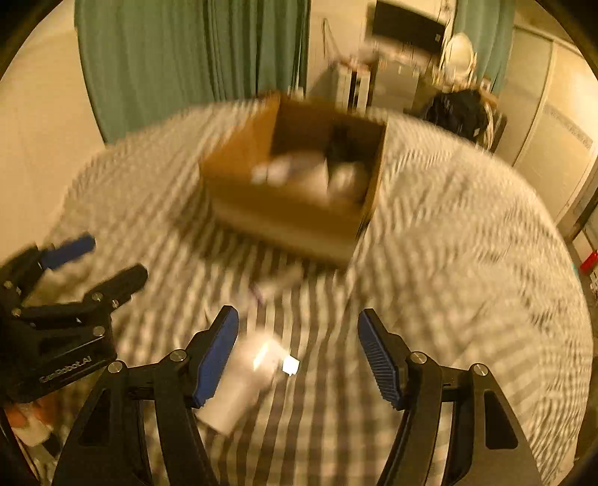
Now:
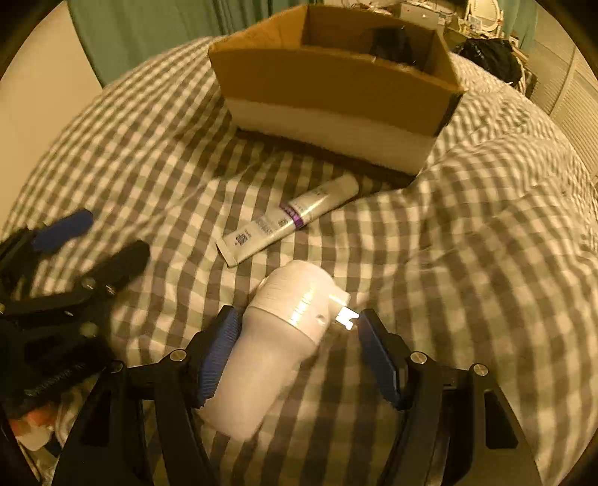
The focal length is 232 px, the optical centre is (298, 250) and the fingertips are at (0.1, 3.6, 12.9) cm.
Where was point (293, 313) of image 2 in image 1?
[255, 359]
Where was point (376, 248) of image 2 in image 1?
[311, 320]
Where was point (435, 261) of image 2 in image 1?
[351, 330]
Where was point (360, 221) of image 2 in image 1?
[301, 302]
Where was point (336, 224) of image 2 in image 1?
[285, 304]
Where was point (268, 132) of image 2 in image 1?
[241, 231]
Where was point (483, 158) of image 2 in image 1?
[403, 246]
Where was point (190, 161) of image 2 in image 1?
[182, 244]
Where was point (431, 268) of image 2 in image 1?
[346, 334]
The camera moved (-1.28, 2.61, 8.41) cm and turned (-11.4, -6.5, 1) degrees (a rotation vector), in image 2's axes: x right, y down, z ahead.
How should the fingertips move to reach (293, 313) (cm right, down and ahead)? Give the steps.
Match in image 1: (255, 359)
Lens distortion: too large to triangulate
Depth by eye ~ 10.8 cm
Right of the camera = (x - centre x) * depth / focal length = (293 - 298) * 10.8 / 232 = -0.2 cm
Down from the camera = (y - centre y) * depth / focal length = (313 - 250) * 10.8 / 232 = 2.9 cm
Offset = (right, down, depth) - fingertips = (-0.2, 2.9, 10.8) - (0.1, 3.6, 12.9) = (-0.3, -0.7, -2.1) cm
Between the fingers? maybe
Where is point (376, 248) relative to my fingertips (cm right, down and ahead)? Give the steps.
Match in image 1: (311, 320)
Lens distortion: too large to triangulate
Depth by eye ~ 15.4 cm
Right of the camera ~ 5.4 cm
Down from the camera ~ -0.1 cm
Offset = (right, down, depth) - fingertips = (5.4, -0.1, 15.4) - (0.1, 3.6, 12.9) = (5.3, -3.7, 2.5) cm
Between the fingers? no
